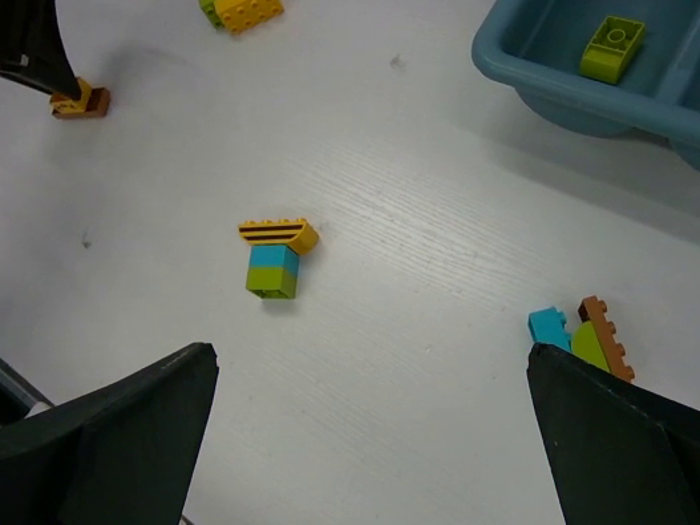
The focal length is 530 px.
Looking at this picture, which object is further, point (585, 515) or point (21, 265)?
point (21, 265)

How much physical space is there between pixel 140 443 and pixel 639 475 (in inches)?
3.63

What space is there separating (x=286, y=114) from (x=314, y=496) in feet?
1.139

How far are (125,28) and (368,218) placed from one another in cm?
40.1

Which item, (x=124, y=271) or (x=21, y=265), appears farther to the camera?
(x=21, y=265)

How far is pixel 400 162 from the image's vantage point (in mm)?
465

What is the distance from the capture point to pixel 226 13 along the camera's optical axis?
0.546m

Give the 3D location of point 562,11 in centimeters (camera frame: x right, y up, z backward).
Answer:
(17.6, 20.8, -43.0)

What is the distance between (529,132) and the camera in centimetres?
44.0

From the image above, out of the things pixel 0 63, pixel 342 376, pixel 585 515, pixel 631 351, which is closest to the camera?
pixel 585 515

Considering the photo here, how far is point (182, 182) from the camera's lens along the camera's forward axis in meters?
0.527

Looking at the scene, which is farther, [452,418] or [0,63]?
[0,63]

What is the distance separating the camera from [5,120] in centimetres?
63.2

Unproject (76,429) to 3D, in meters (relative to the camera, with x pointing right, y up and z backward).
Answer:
(-0.045, -0.027, -0.085)

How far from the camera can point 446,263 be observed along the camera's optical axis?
1.387 ft

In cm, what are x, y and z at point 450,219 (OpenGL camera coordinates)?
(8.4, 3.5, -43.4)

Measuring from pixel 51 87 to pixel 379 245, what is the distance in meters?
0.356

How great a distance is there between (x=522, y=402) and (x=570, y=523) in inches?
10.75

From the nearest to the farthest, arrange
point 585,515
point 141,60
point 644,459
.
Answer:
point 644,459 → point 585,515 → point 141,60

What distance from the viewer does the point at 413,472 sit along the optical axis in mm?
377

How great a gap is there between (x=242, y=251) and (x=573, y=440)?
0.400 m

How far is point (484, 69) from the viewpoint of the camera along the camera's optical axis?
36.9 cm

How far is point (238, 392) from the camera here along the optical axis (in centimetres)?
43.7
